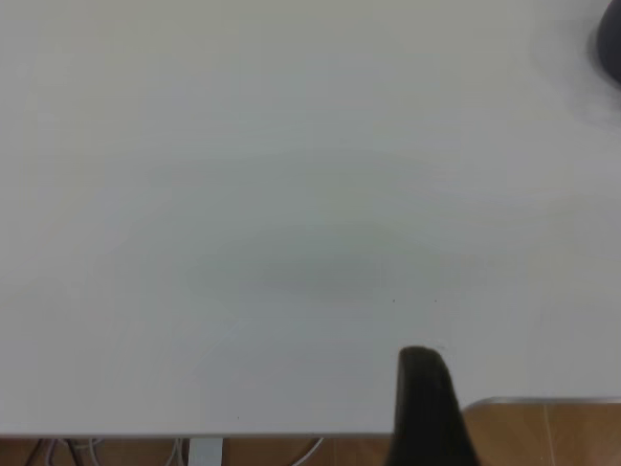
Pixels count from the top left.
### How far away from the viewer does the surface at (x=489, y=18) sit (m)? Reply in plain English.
In camera coordinates, the surface at (x=489, y=18) has a depth of 0.613 metres.

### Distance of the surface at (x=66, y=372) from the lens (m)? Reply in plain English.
The camera is separated from the surface at (x=66, y=372) by 0.470 metres.

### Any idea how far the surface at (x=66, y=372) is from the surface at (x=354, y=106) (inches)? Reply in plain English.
Measured point to point, the surface at (x=66, y=372) and the surface at (x=354, y=106) are 12.6 inches apart.

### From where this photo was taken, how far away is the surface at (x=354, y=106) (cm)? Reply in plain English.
The surface at (x=354, y=106) appears at a camera distance of 57.1 centimetres.

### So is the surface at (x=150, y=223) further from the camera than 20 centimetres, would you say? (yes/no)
Yes

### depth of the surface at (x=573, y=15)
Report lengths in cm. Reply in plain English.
The camera sees the surface at (x=573, y=15) at a depth of 61.5 centimetres.

